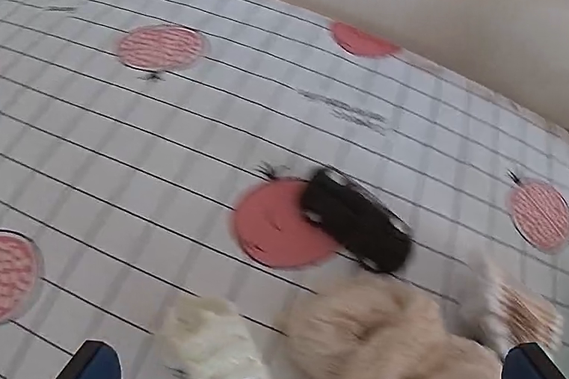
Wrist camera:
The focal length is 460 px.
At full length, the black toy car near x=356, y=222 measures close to 7.5 cm.
